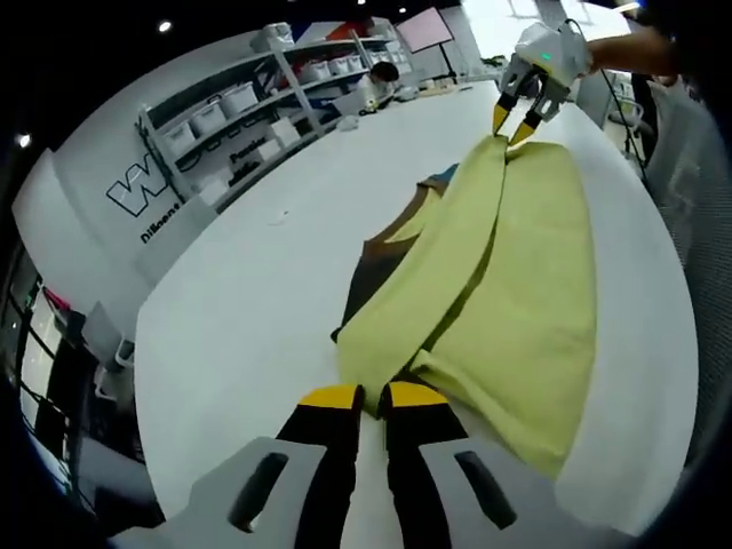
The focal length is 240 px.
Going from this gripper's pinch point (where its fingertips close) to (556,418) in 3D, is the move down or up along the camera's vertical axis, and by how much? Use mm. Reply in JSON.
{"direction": "down", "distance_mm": 24}

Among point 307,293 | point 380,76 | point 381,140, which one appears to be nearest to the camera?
point 307,293

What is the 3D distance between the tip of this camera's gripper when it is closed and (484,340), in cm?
6.9

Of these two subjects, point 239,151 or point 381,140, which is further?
point 239,151

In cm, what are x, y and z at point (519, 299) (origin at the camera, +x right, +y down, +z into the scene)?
(9.6, 1.6, 13.6)

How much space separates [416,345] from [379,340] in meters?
0.023

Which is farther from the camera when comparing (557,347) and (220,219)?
(220,219)

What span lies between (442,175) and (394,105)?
4.108 feet

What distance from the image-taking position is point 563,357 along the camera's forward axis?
0.327 ft

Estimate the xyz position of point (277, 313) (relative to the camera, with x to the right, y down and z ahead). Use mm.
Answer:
(-98, 41, 238)

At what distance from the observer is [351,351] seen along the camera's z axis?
0.471ft

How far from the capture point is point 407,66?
10.630 ft

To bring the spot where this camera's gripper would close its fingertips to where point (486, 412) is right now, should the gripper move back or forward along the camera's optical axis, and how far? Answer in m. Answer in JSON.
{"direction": "back", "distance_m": 0.022}

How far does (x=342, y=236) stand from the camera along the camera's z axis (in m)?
0.293

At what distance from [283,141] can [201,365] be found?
248.8 cm

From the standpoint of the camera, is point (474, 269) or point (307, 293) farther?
point (307, 293)

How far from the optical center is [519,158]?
0.816 feet

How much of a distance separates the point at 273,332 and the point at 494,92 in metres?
1.241

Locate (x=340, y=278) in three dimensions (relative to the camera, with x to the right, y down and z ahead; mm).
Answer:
(-30, 4, 237)

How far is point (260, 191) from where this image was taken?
0.736 metres

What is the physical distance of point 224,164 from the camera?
2.109 meters

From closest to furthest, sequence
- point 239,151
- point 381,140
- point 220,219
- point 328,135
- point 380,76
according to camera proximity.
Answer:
point 381,140 < point 220,219 < point 328,135 < point 380,76 < point 239,151

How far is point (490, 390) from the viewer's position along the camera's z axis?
0.110 metres

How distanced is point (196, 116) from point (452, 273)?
2357mm

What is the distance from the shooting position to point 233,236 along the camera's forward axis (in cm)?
50.1

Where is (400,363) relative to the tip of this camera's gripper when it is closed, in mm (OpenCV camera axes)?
(19, -1, 3)

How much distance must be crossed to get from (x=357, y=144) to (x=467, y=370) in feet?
2.267
